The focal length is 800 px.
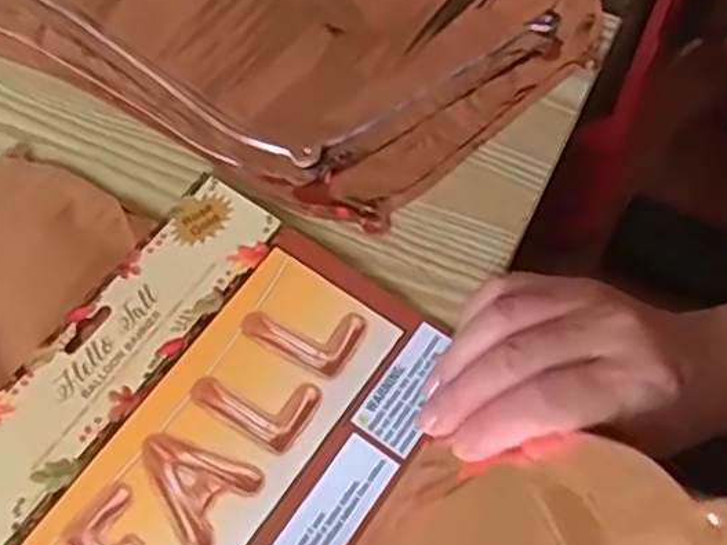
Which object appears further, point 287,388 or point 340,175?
point 340,175

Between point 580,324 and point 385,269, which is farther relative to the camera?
point 385,269

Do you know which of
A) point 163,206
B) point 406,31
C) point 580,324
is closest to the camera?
point 580,324

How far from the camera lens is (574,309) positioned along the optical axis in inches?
12.81

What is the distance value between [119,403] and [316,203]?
13.4cm

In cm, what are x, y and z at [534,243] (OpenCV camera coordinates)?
(17.4, -3.0, 83.4)

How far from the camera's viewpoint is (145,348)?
1.173ft

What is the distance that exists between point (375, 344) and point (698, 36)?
2.381 feet

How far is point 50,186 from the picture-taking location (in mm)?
398

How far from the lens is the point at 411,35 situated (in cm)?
43.7

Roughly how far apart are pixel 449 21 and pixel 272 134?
0.119m

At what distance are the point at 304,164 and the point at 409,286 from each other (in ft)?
0.275

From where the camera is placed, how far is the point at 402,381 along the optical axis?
0.353 meters

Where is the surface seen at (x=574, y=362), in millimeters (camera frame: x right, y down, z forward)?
(78, 33, 305)

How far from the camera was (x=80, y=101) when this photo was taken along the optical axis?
426mm

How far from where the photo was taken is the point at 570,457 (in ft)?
0.957

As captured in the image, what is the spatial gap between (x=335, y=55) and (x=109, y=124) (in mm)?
127

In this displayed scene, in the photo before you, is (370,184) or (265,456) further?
(370,184)

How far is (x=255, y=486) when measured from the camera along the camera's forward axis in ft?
1.092

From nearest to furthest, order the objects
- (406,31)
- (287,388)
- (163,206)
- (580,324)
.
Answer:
1. (580,324)
2. (287,388)
3. (163,206)
4. (406,31)

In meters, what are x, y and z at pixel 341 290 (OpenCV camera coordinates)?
(-0.011, 0.008, 0.373)

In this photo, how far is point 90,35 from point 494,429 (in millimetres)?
312

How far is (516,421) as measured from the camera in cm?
30.4
